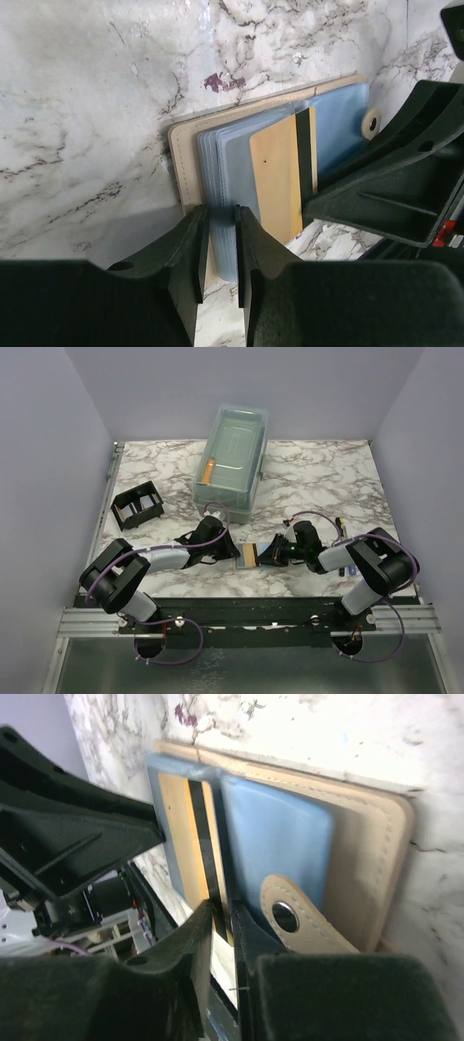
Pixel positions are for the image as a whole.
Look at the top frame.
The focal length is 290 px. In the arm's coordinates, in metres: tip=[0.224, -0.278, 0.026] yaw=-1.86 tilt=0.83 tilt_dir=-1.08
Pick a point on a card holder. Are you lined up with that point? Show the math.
Card holder: pixel (184, 155)
Where the gripper would land if lowered straight down: (221, 213)
Error right in the image ≈ -0.014 m
Error up in the image ≈ 0.031 m
Image right, in the arm's axes = (cos(yaw), sin(yaw)) = (cos(-1.86), sin(-1.86)) = (-0.285, -0.958)
Image up, in the arm's axes = (-sin(yaw), cos(yaw)) = (0.958, -0.285)
Move = error right · image right + error up · image up = -0.014 · (-0.285, -0.958) + 0.031 · (0.958, -0.285) = (0.034, 0.005) m
New position = tip + move = (0.224, -0.278) + (0.034, 0.005) = (0.258, -0.273) m
Distance to move = √(0.034² + 0.005²) = 0.034 m
Lined up (within 0.02 m)? 0.034 ≥ 0.02, so no
